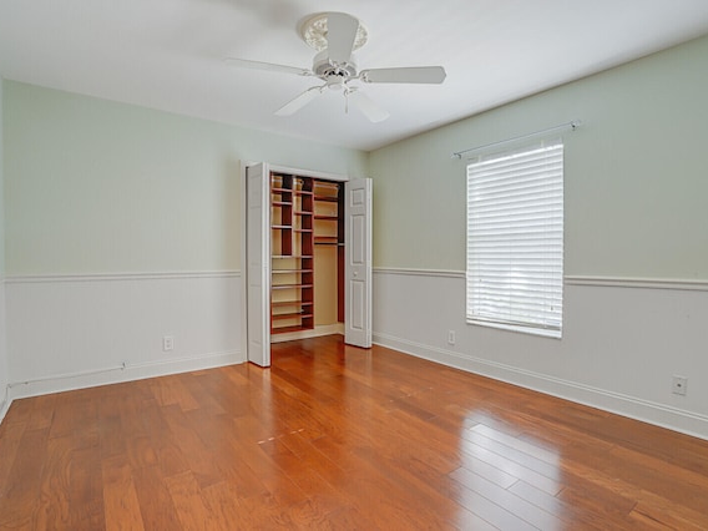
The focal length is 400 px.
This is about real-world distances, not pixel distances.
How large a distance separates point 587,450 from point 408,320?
8.05ft

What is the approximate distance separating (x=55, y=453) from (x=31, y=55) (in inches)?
101

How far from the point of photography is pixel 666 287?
8.38 feet

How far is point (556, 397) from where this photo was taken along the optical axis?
123 inches

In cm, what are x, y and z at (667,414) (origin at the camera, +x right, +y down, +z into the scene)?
(203, 96, 255)

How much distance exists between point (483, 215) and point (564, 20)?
1.75 meters

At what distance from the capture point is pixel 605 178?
2850mm

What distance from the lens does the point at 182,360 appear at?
387 cm

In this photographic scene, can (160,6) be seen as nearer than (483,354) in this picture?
Yes

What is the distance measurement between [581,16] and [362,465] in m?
2.73

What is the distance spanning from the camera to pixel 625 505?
1766 millimetres

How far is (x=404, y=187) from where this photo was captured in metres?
4.65

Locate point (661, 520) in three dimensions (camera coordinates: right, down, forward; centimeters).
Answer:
(130, 108, 166)

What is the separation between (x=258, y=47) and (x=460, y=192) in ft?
7.42

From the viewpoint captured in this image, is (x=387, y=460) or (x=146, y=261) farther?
(x=146, y=261)

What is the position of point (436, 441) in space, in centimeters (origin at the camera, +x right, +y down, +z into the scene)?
(50, 106, 238)

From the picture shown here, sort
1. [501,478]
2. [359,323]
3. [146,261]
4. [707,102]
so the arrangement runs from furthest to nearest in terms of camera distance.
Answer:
[359,323] > [146,261] > [707,102] > [501,478]

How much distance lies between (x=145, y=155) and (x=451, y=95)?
2777mm

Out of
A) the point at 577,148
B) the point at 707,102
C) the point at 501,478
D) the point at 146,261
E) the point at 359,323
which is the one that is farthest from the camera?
the point at 359,323

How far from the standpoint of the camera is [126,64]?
2.82 m

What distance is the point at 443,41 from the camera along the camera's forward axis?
2468mm

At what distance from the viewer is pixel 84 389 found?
3.35 metres

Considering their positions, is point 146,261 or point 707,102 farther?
point 146,261
